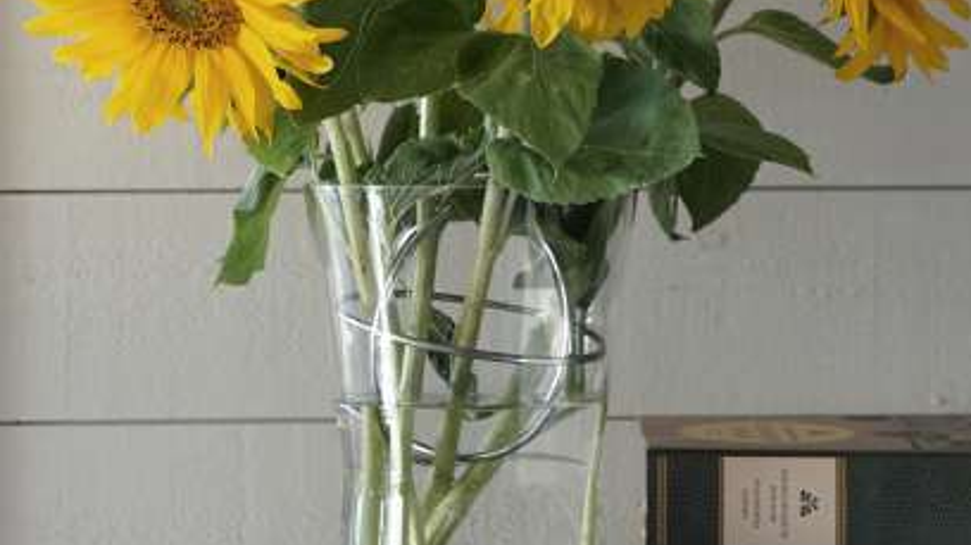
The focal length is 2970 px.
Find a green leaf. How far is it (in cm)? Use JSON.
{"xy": [610, 143], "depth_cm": 121.1}
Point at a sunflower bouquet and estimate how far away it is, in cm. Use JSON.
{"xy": [489, 15], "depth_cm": 125.6}
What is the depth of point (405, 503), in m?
1.267
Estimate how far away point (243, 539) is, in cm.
146.5
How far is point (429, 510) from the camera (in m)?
1.268
